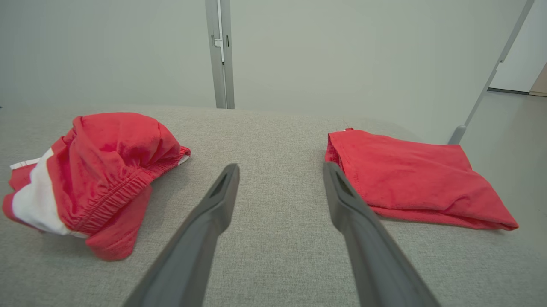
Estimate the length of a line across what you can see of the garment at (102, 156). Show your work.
True span: about 12.9 cm
Edge pixels: (56, 233), (129, 112)
Span in the image = sqrt((129 - 56)^2 + (233 - 112)^2) = 141 px
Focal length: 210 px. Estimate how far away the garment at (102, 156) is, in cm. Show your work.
Depth = focal length * true span / span in the image = 210 * 12.9 / 141 = 19.2 cm
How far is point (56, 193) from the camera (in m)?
0.17
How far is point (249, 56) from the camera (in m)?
0.76
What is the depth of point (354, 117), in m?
0.52
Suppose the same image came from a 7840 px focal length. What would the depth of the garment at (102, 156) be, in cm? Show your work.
Depth = focal length * true span / span in the image = 7840 * 12.9 / 141 = 717.3 cm
